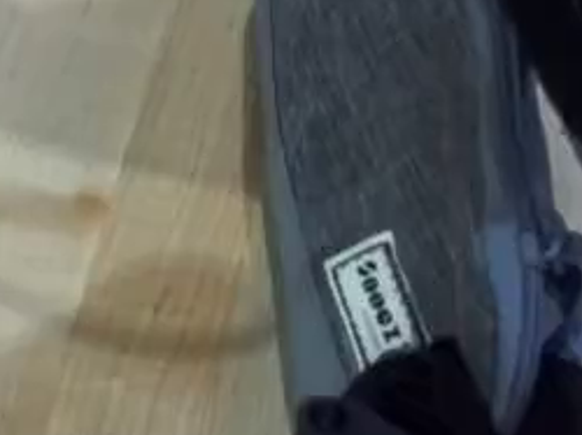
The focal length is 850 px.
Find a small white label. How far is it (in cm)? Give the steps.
Pixel: (368, 282)
Endpoints: (338, 311), (406, 289)
Size in pixels = √((406 - 338)² + (311 - 289)²) = 71 px
Actual size ≈ 1.9 cm
Depth = focal length · actual size / size in pixels = 850 · 1.9 / 71 = 22.7 cm
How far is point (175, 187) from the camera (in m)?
0.28
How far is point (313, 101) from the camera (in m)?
0.25
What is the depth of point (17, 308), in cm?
25.2
